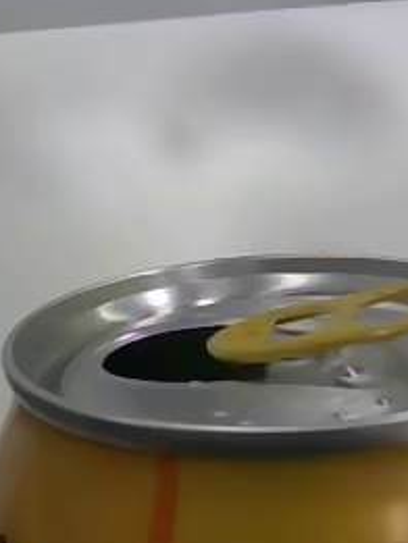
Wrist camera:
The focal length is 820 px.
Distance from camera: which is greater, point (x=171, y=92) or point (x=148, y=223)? point (x=171, y=92)
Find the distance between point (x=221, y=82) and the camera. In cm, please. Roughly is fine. 71 centimetres
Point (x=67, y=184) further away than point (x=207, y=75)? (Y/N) N
